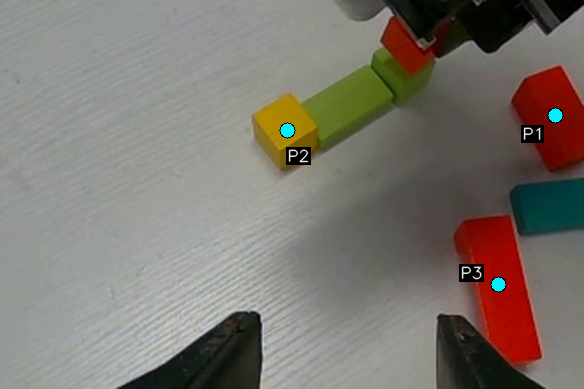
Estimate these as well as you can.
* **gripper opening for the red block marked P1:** 0.03 meters
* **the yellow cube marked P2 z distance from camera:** 0.36 meters
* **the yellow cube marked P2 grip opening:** 0.03 meters
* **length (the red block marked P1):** 0.05 meters
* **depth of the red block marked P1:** 0.38 meters
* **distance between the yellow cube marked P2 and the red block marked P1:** 0.15 meters
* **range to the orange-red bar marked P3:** 0.35 meters
